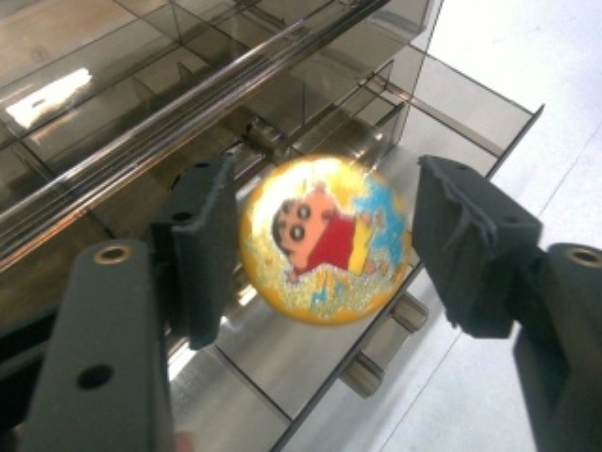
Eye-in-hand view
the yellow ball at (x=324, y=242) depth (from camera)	9.3 centimeters
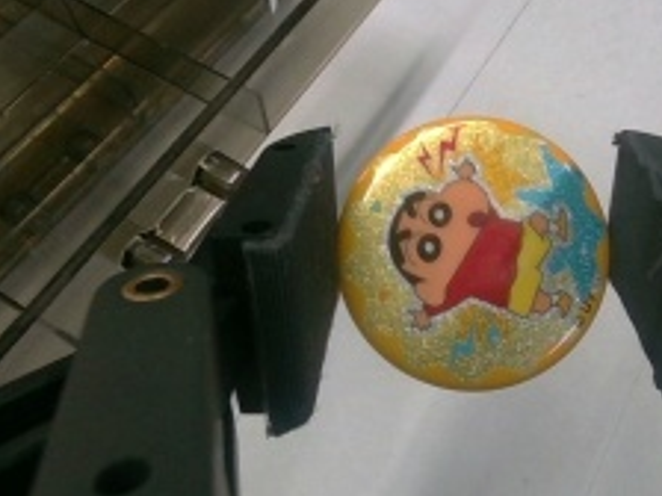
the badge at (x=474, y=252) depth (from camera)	9.0 centimeters
